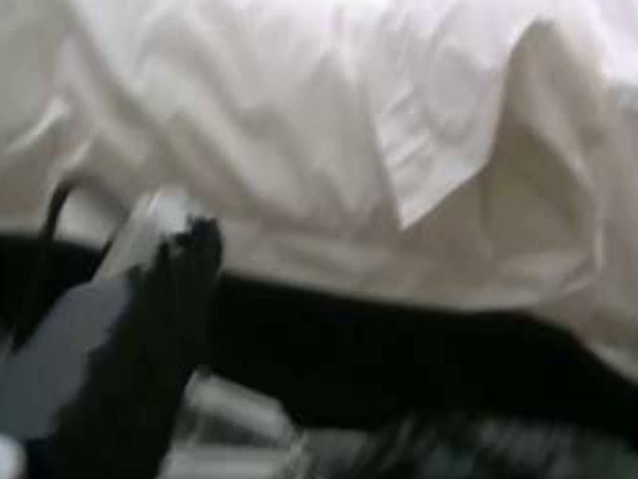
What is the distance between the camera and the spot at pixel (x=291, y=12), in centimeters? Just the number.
61.0
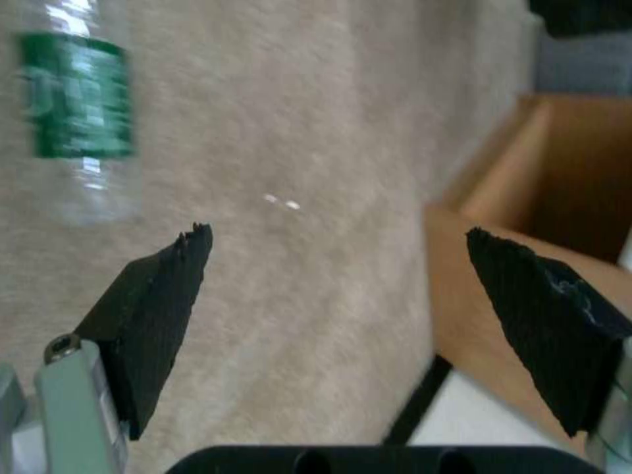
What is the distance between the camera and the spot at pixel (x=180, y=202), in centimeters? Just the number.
29.5
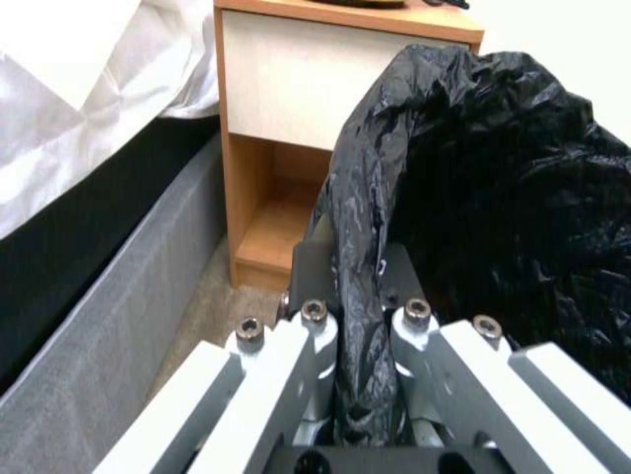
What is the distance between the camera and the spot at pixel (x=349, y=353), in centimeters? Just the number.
9.1
